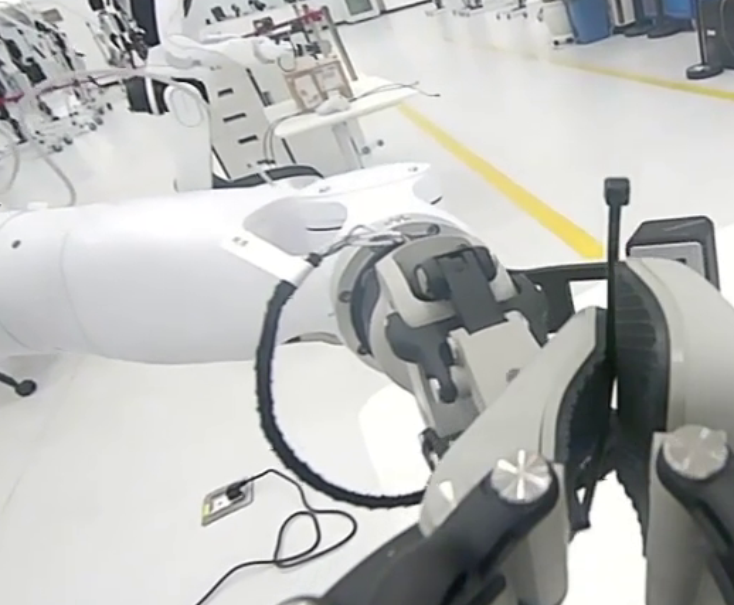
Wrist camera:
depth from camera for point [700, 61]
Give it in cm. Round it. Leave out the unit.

370

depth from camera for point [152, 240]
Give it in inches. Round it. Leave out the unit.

15

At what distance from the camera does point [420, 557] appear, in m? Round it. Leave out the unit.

0.08

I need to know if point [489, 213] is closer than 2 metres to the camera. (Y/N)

N.

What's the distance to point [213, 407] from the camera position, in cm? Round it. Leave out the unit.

233

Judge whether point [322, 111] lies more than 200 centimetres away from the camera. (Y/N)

Y.

